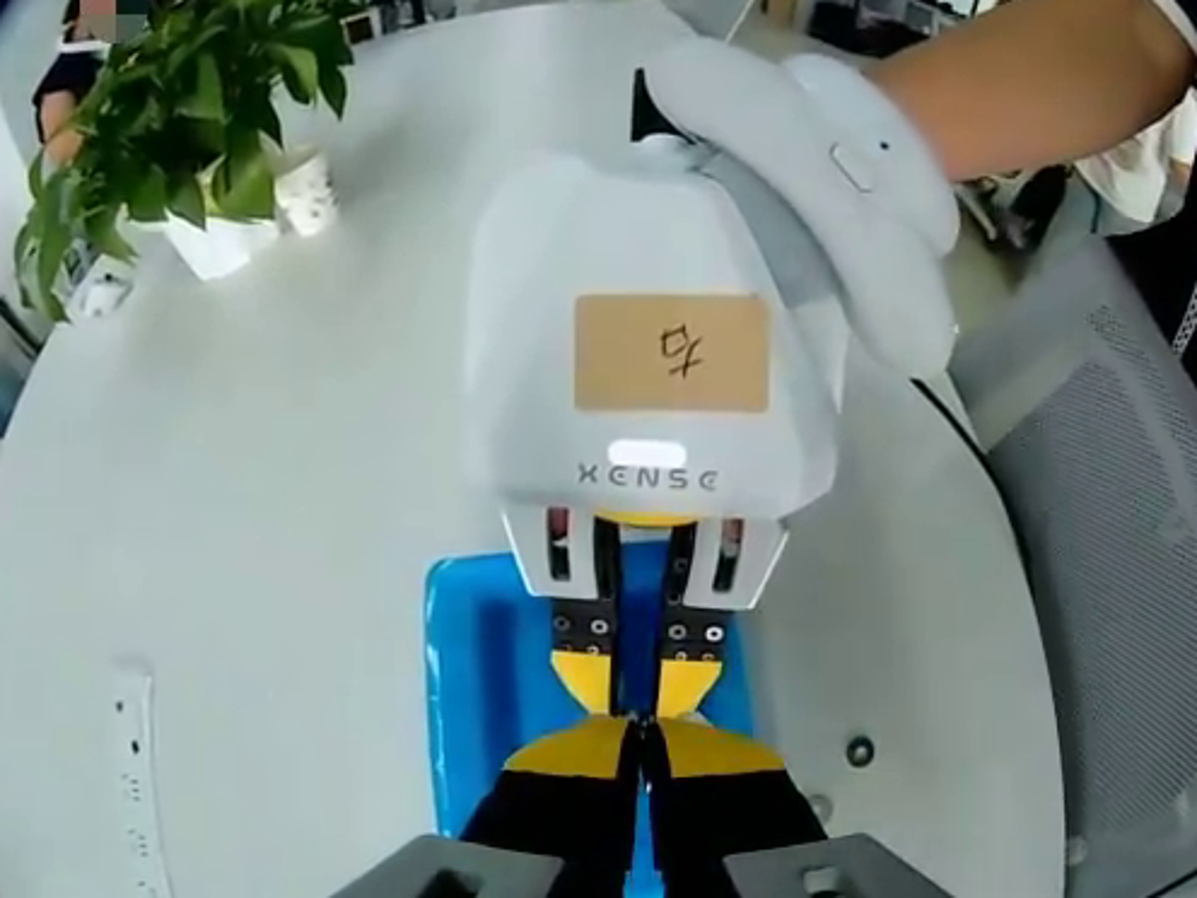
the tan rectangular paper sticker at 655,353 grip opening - 1.5 cm
